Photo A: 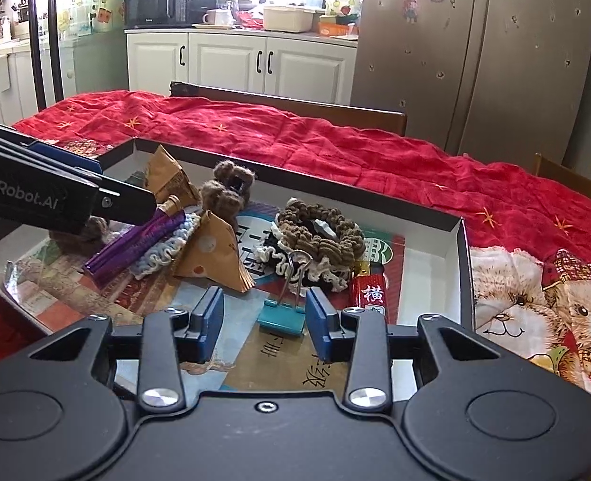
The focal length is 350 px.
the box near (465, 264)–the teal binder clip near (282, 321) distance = 12.8 cm
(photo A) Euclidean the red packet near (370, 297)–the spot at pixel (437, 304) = 5.4 cm
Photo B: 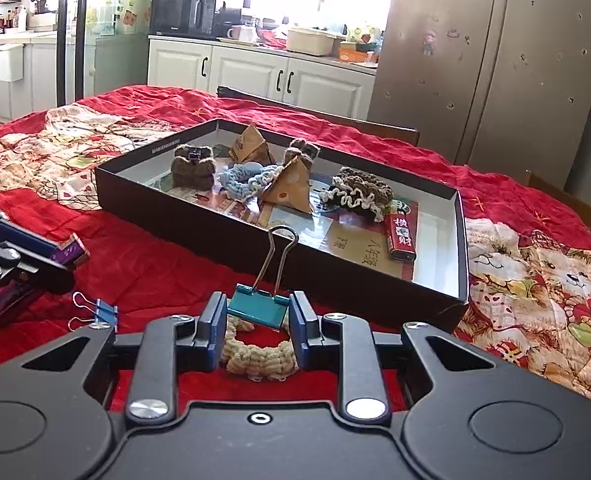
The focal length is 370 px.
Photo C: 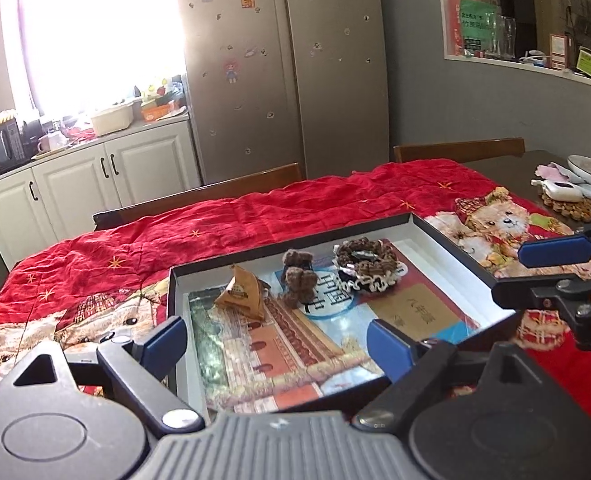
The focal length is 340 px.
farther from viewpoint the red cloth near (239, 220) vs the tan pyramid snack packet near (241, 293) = the red cloth
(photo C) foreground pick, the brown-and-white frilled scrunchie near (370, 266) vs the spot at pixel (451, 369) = the spot at pixel (451, 369)
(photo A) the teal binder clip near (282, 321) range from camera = 19.8 cm
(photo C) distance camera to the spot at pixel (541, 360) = 24.9 cm
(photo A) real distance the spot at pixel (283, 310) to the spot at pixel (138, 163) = 23.0 cm
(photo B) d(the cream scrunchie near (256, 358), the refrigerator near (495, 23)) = 144.8 cm
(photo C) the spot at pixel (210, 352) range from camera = 30.3 cm
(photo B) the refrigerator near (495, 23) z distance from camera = 106.2 cm
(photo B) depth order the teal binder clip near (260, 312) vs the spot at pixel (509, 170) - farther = the spot at pixel (509, 170)
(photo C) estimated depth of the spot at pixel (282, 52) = 124.9 cm
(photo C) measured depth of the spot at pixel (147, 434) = 5.4 cm
